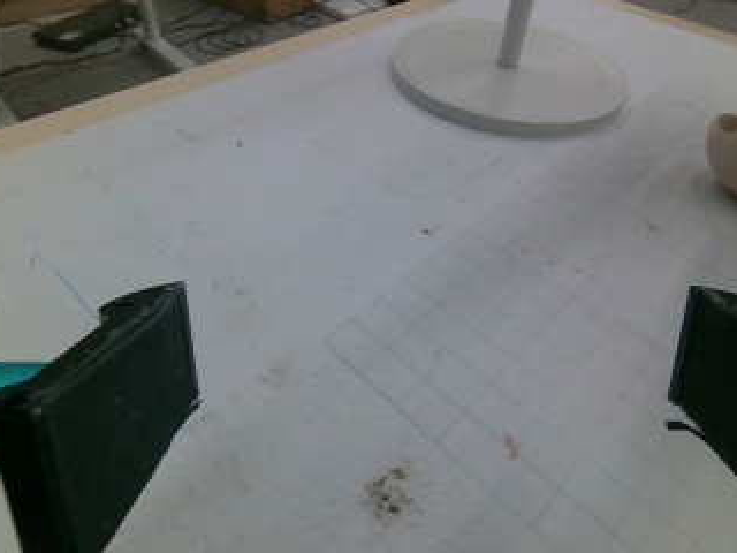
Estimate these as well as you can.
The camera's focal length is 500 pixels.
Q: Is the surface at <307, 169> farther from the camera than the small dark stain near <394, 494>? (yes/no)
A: Yes.
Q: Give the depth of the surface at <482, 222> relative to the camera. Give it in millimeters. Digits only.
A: 310
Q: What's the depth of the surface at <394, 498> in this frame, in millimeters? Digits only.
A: 193
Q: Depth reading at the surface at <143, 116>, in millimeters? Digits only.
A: 382
